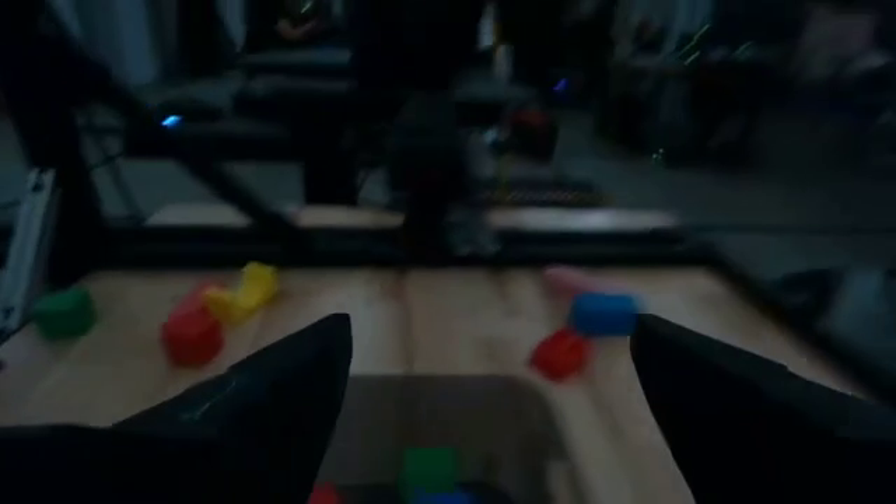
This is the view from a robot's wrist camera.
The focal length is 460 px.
Someone facing the camera is told to glance toward the blue block at (605, 312). With 12 o'clock straight ahead, should they glance nearer 3 o'clock or 9 o'clock?
Answer:
9 o'clock
If I push the blue block at (605, 312) from its left side, will it move away from the centre or toward the centre of the photo?
Answer:
away from the centre
